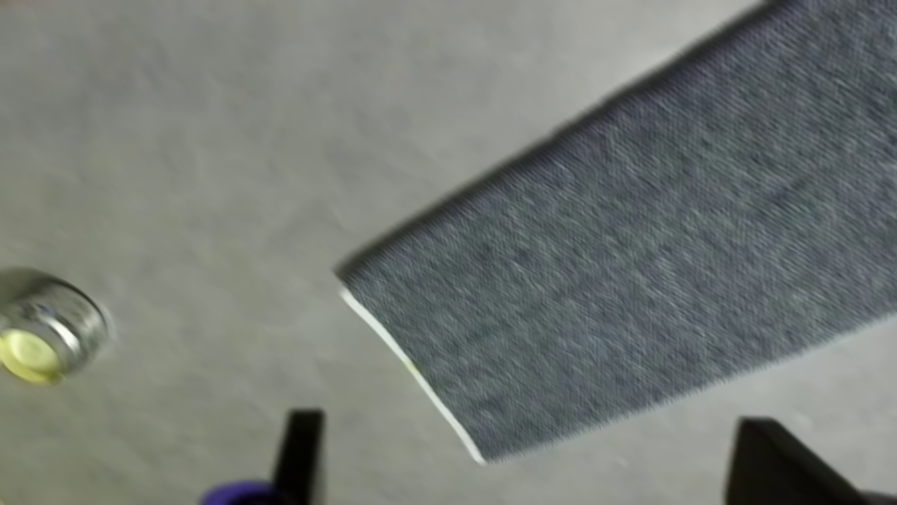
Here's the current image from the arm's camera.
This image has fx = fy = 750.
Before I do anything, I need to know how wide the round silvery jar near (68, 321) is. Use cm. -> approximately 9.4 cm
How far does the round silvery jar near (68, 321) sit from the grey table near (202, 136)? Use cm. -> approximately 19.7 cm
